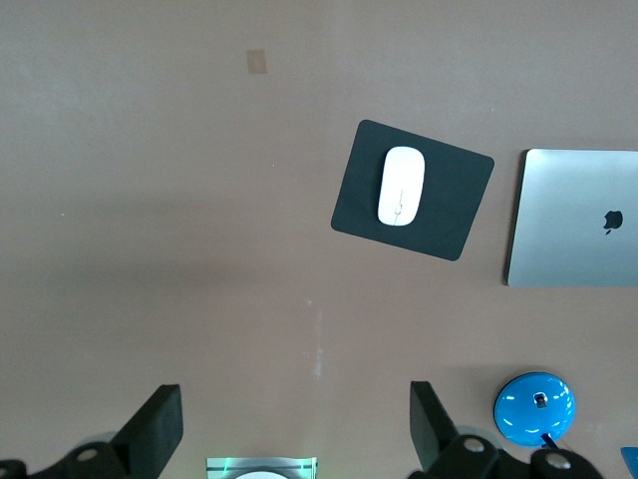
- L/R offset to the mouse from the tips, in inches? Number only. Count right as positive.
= +4.8
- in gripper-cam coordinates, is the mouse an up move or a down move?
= up
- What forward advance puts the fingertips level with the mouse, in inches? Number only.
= 15.1
